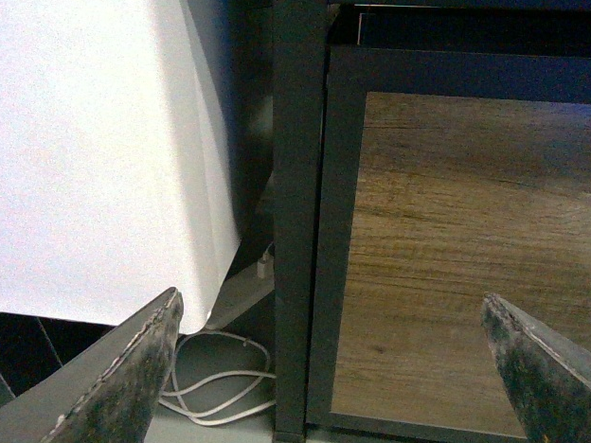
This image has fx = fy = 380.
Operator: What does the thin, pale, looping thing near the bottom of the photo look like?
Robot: A cable or cord
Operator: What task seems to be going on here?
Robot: Unclear; the gripper isn't holding anything visible
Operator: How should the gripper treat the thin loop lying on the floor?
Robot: Avoid snagging or pulling it
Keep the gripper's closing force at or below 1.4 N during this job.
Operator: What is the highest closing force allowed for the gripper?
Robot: 1.4 N
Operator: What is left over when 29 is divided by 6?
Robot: 5
Operator: Is the white sheet at (x=100, y=155) at less than 50 centimeters from the camera?
Robot: Yes.
